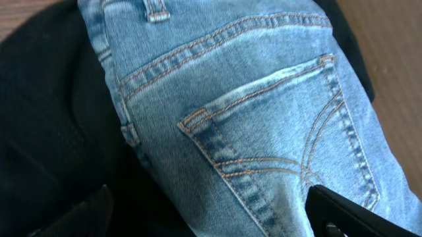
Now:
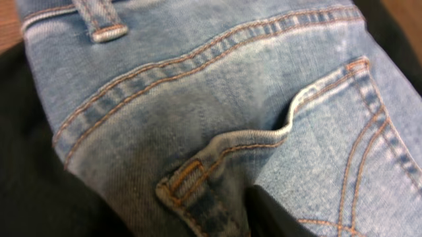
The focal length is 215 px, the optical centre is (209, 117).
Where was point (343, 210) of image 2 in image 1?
[305, 157]
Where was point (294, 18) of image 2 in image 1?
[287, 17]
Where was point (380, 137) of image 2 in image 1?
[337, 112]
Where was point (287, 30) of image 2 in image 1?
[281, 25]
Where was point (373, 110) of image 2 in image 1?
[334, 93]
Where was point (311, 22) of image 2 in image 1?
[297, 22]
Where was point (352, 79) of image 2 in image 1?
[322, 68]
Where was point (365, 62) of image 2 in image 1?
[332, 58]
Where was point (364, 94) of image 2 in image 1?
[329, 80]
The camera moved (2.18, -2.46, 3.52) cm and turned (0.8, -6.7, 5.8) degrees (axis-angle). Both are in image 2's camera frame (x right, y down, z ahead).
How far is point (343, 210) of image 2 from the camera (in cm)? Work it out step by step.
Same point in image 1: (305, 157)
Lens distortion: small
With the camera's turn undone = (305, 157) rotated by (-0.8, 6.7, -5.8) degrees = (341, 151)
Disparity in y = 151 - 210 = -59 px
Pixels from centre = 151 - 117 = 34 px
Depth = (focal length × move down - pixels from centre × move ahead) / disparity = (215 × (-2.46) - 34 × 3.52) / (-59) = (-528.9 - 119.68) / (-59) = -648.58 / (-59) = 11.0 cm
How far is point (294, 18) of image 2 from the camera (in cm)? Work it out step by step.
Same point in image 1: (287, 17)
Lens distortion: small
With the camera's turn undone = (287, 17) rotated by (-0.8, 6.7, -5.8) degrees = (305, 7)
Disparity in x = 305 - 294 = 11 px
Pixels from centre = 305 - 209 = 96 px
Depth = (focal length × move right - pixels from centre × move ahead) / disparity = (215 × 2.18 - 96 × 3.52) / 11 = (468.7 - 337.92) / 11 = 130.78 / 11 = 11.9 cm
